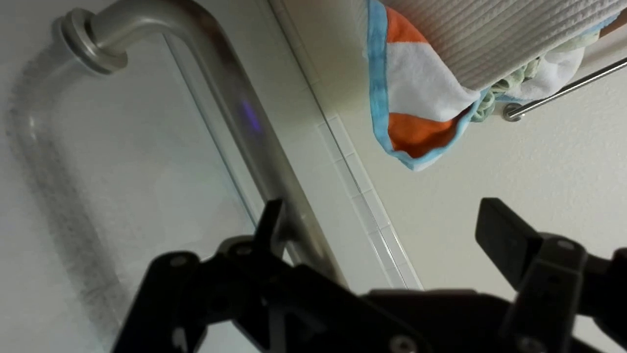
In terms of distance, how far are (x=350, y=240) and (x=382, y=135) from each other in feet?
1.855

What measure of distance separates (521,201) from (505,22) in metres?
0.689

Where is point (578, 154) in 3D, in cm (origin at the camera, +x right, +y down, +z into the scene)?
(65.5, -5.8, 89.6)

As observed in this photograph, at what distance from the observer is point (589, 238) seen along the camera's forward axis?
915mm

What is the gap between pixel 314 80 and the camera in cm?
98.2

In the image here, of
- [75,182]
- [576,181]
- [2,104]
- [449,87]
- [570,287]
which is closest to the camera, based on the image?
[570,287]

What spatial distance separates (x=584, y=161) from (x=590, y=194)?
8.5 centimetres

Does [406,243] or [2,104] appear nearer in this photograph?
[2,104]

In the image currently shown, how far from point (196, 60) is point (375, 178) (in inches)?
33.99

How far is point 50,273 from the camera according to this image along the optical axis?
0.564 feet

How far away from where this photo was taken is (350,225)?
997 millimetres

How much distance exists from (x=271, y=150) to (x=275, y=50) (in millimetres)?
847

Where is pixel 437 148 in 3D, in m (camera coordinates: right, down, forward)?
(0.156, -0.037, 0.462)

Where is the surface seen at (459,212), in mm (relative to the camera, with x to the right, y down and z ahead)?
(387, 93, 966)

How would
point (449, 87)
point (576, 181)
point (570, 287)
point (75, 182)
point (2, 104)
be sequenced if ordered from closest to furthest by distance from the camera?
point (570, 287), point (2, 104), point (75, 182), point (449, 87), point (576, 181)

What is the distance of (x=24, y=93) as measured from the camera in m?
0.169

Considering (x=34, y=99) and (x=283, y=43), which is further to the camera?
(x=283, y=43)

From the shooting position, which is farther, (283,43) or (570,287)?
(283,43)

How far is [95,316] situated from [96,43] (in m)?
0.133

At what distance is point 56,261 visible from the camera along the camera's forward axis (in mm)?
175

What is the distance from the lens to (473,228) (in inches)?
37.98

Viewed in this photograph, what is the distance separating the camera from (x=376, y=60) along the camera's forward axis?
440 millimetres

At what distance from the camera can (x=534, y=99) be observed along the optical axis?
2.063 ft
